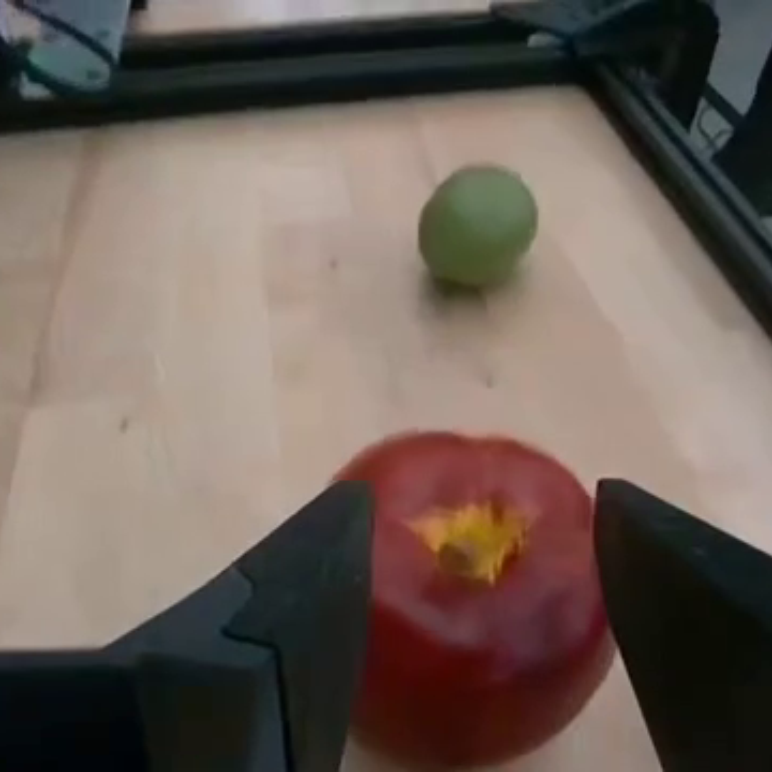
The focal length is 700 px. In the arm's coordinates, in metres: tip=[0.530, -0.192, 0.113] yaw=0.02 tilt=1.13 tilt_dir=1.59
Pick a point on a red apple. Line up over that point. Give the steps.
Red apple: at (492, 644)
Where the gripper would land: (478, 600)
Gap right in the image ≈ 0.002 m
Gap up in the image ≈ -0.007 m
Image right, in the arm's axes = (cos(yaw), sin(yaw)) = (cos(0.02), sin(0.02)) = (1.000, 0.020)
Image up, in the arm's axes = (-sin(yaw), cos(yaw)) = (-0.020, 1.000)
Move = gap right × image right + gap up × image up = 0.002 × (1.000, 0.020) + (-0.007) × (-0.020, 1.000) = (0.002, -0.007) m
Target = tip + move = (0.530, -0.192) + (0.002, -0.007) = (0.532, -0.199) m
Length of the move = √(0.002² + (-0.007)²) = 0.007 m
Lined up before moving (within 0.02 m)? 0.007 < 0.02, so yes
